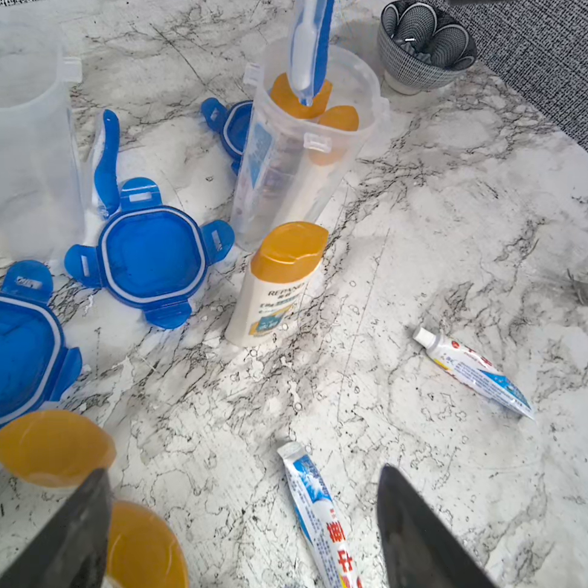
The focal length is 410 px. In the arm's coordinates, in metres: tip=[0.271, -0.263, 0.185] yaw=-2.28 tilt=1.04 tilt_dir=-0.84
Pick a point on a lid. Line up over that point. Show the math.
Lid: pixel (289, 254)
Spot straight below the gripper: (175, 509)
Gap right in the picture ≈ 0.040 m
Gap up in the picture ≈ 0.100 m
Picture right, in the arm's axes = (cos(yaw), sin(yaw)) = (cos(-2.28), sin(-2.28)) = (-0.651, -0.759)
Picture up, in the arm's axes = (-sin(yaw), cos(yaw)) = (0.759, -0.651)
Move = gap right × picture right + gap up × picture up = 0.040 × (-0.651, -0.759) + 0.100 × (0.759, -0.651) = (0.050, -0.095) m
Goal = tip + move = (0.271, -0.263) + (0.050, -0.095) = (0.321, -0.358) m
Distance to move = √(0.050² + (-0.095)²) = 0.107 m
Lined up to begin with (within 0.02 m)? 0.107 ≥ 0.02, so no
